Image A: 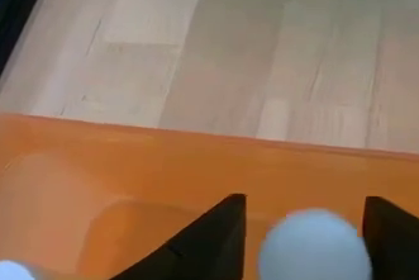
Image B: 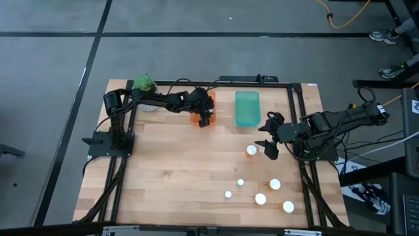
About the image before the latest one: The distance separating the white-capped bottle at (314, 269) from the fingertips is 2.0 centimeters.
